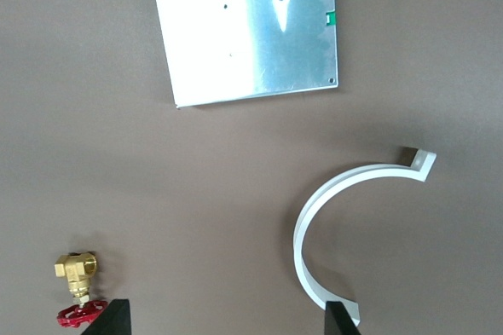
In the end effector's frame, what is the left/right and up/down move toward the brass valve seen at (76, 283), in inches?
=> Left: 6.9in, down: 2.0in.
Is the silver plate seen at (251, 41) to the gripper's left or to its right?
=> Right.
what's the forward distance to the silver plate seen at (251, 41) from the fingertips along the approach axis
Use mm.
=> 100mm.
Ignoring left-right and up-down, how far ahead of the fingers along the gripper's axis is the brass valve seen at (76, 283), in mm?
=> 184mm.
